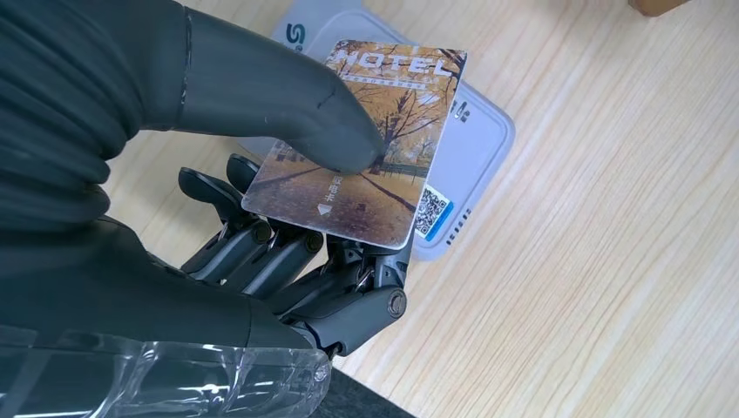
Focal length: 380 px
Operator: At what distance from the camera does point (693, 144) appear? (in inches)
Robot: 9 in
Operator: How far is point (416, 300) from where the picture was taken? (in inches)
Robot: 8 in
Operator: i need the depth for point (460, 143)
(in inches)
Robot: 8 in
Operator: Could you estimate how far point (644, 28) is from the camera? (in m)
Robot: 0.22 m
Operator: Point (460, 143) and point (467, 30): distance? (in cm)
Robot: 6 cm
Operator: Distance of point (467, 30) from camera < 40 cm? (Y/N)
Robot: Y
